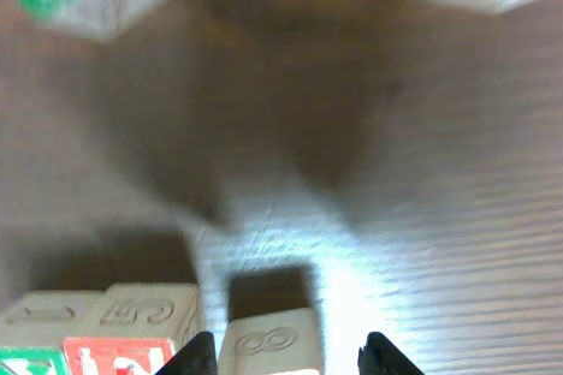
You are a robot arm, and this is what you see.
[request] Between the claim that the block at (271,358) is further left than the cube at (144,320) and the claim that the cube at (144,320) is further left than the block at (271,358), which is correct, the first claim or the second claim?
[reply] the second claim
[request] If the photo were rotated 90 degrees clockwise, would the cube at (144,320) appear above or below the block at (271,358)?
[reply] above
